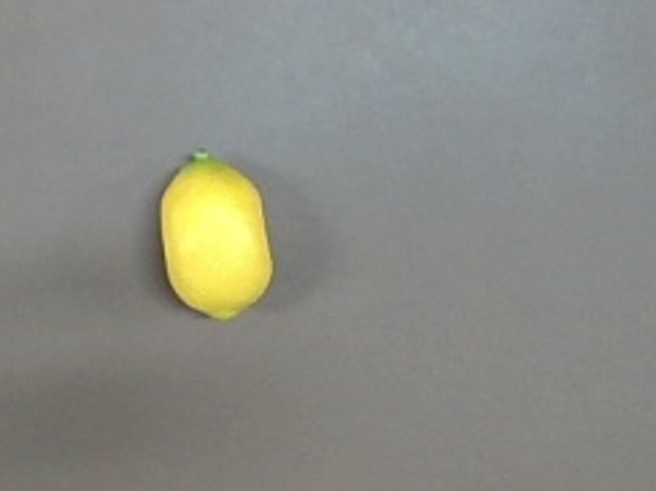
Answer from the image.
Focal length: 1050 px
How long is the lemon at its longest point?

9.2 centimetres.

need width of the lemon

5.8 centimetres.

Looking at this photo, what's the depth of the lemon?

56.1 centimetres.

